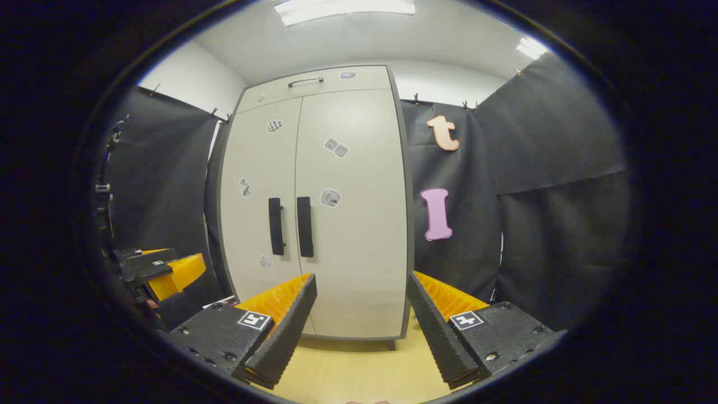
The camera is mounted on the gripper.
the shoe cabinet located at x=314, y=208 distance to camera: 0.366 metres
point x=233, y=171 camera range: 0.385 metres
point x=362, y=264 depth from viewpoint: 0.357 metres
range to point x=306, y=116: 0.380 metres
point x=268, y=199 observed depth: 0.351 metres
point x=233, y=171 distance from the shoe cabinet located at x=314, y=208: 0.267 metres
point x=374, y=114 distance from lens: 0.366 metres
